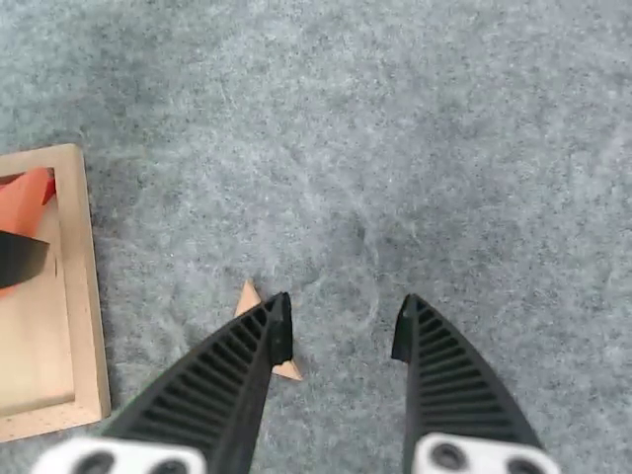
**camera to pixel <222, 310> distance pls**
Roughly 0.197 metres

**Distance of pixel <34, 153> from the lens?**
Roughly 0.200 metres

**How far is pixel <14, 404> located from pixel <598, 376>?**
Roughly 0.250 metres

**What's the 3D distance pixel <34, 153> to pixel <465, 325>?**
Roughly 0.208 metres

**Give me the depth of pixel <144, 233>.**
Roughly 0.204 metres

**Between pixel <314, 414> and pixel <144, 233>, what's the distance?**
Roughly 0.110 metres

**How far away does pixel <598, 376> sit from the point where this was shot?**
Roughly 0.196 metres

**What's the distance from my viewpoint to pixel <314, 414>?**
Roughly 0.187 metres

